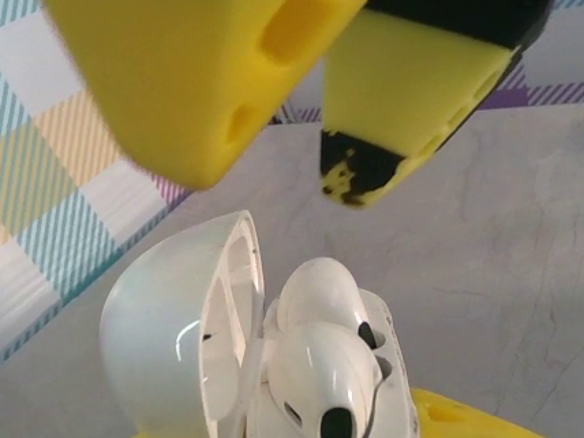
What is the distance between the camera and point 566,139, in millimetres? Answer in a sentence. Point 566,139 appears at a camera distance of 490 millimetres.
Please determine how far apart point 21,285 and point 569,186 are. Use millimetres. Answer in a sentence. Measured in 3D, the distance from point 21,285 to point 569,186 is 536 millimetres.
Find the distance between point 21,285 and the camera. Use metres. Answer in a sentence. In this image, the depth of point 21,285 is roughly 0.567 metres.
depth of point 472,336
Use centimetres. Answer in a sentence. The camera is separated from point 472,336 by 34.1 centimetres.
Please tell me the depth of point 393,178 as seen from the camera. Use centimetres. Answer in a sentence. Point 393,178 lies at roughly 15.2 centimetres from the camera.
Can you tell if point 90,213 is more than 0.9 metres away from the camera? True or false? False
